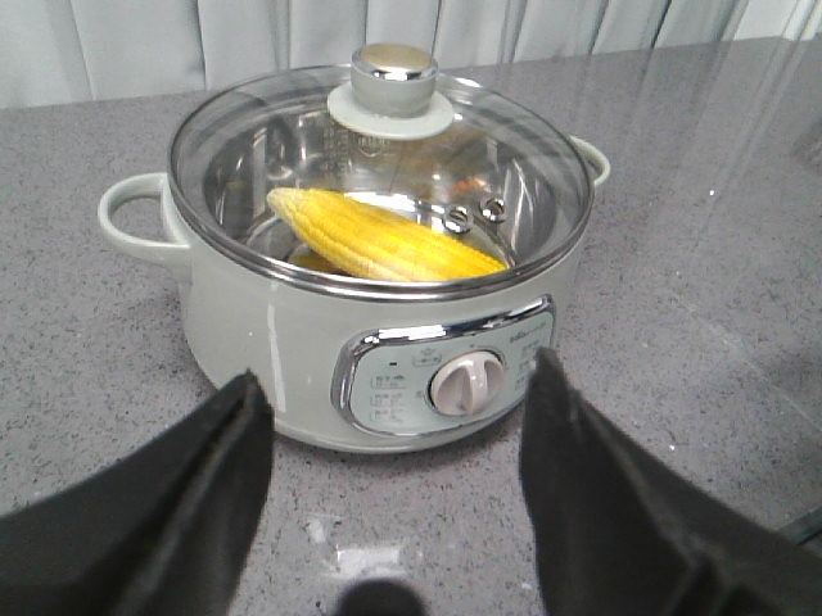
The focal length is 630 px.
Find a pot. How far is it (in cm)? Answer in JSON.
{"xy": [373, 366], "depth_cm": 29.1}
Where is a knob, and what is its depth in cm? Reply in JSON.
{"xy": [466, 384], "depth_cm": 30.2}
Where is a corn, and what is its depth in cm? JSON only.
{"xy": [364, 238], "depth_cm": 37.9}
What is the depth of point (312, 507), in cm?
34.0
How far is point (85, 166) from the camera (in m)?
0.571
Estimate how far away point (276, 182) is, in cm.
42.5
